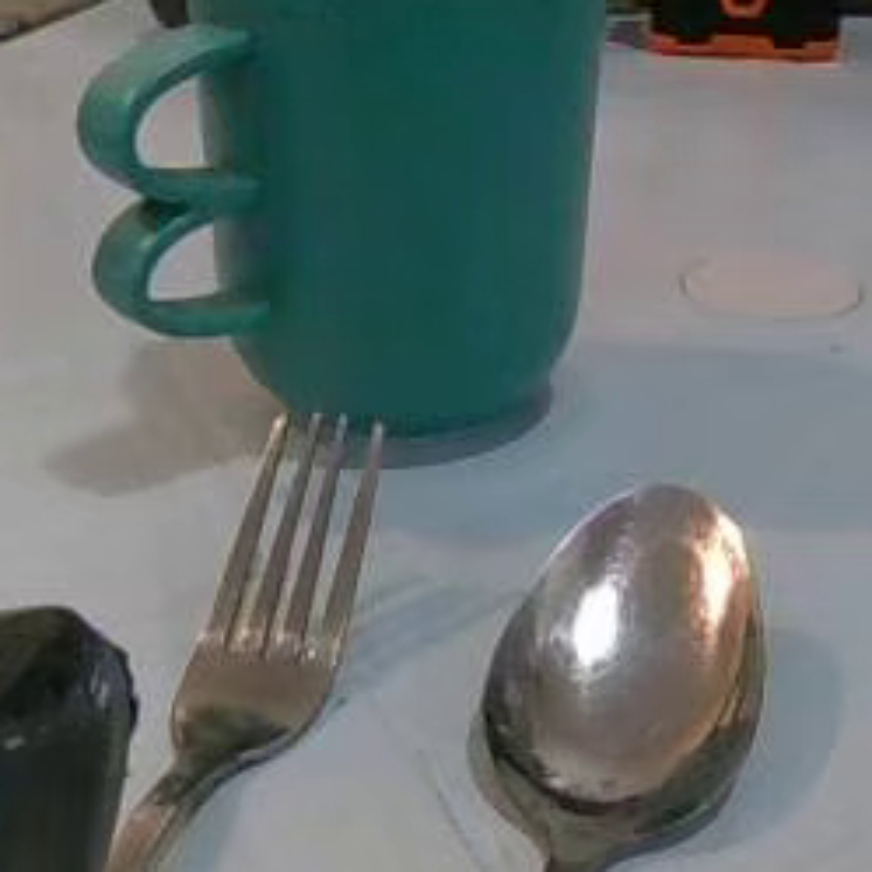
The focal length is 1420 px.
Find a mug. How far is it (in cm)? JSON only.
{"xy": [393, 61], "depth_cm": 24.1}
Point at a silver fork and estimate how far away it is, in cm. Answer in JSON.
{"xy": [264, 663], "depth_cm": 22.1}
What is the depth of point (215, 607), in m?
0.234
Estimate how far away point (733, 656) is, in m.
0.202
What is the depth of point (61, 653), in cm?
8.9
